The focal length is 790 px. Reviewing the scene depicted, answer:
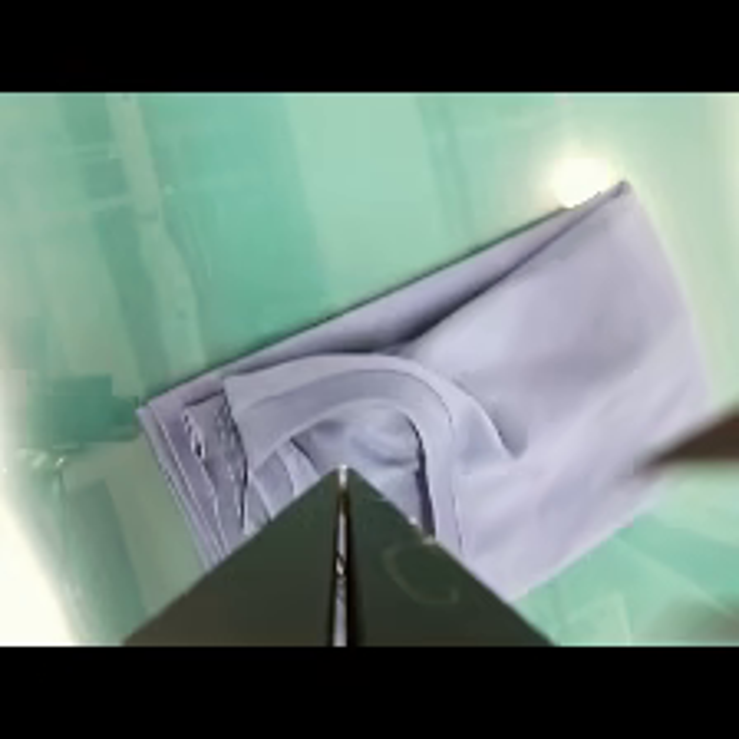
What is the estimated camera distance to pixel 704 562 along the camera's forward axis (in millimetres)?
534

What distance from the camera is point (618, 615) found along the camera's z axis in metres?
0.508

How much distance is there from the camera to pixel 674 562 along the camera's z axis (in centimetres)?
52.5

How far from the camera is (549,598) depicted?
47.9cm

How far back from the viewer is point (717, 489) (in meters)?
0.537

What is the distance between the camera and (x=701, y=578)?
21.01 inches

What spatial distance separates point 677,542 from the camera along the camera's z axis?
52.5cm
